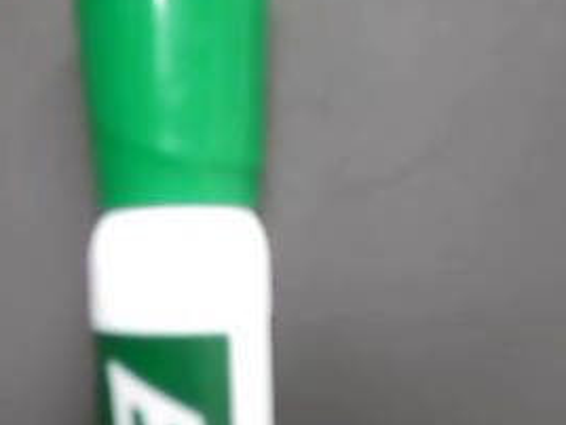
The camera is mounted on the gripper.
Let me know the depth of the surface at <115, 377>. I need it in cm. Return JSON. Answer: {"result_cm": 7.3}
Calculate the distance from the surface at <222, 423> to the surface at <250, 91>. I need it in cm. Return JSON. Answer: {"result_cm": 3.4}
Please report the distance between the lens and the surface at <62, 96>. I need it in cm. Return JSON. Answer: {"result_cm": 8.9}
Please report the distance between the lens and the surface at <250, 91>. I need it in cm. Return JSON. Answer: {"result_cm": 7.7}
